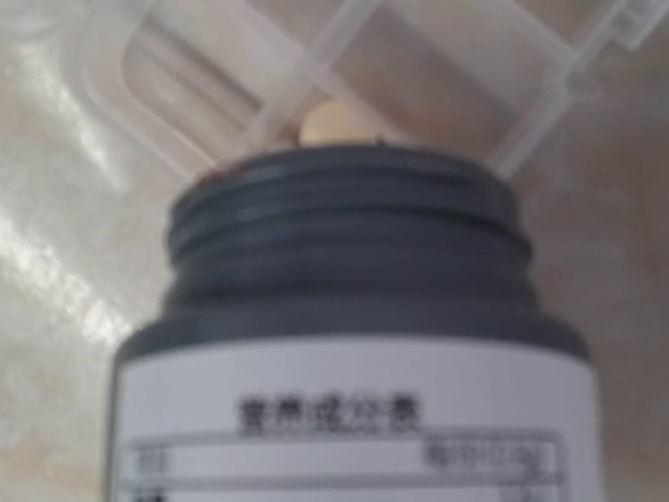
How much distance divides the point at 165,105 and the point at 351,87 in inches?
1.29

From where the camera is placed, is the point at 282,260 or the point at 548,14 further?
the point at 548,14

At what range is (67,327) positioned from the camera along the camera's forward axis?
142 millimetres

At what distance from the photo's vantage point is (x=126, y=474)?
2.48 inches

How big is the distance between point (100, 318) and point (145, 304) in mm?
10

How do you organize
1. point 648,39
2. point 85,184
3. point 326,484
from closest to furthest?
point 326,484, point 648,39, point 85,184

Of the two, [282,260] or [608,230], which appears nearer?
[282,260]

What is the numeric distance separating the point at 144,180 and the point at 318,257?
0.244 ft

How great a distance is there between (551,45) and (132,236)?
0.080 meters

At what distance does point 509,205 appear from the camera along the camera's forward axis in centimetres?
7.8

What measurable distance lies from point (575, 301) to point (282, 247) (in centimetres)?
7.2

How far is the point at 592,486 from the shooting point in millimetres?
66

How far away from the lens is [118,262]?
0.449 feet

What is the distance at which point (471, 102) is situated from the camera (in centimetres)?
12.1

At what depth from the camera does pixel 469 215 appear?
0.238ft

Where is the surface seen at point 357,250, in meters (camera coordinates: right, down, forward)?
(0.002, 0.000, 0.067)

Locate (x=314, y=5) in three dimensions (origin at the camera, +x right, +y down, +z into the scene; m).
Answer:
(-0.003, -0.040, 0.121)

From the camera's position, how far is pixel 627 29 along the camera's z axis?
0.114 metres

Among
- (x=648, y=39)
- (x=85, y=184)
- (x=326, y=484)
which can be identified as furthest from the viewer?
(x=85, y=184)

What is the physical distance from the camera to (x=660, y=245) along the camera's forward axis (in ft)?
0.394

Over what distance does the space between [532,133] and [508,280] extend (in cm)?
5.4

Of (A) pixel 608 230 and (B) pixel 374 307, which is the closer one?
(B) pixel 374 307

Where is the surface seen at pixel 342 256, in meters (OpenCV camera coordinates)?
(0.001, 0.000, 0.067)
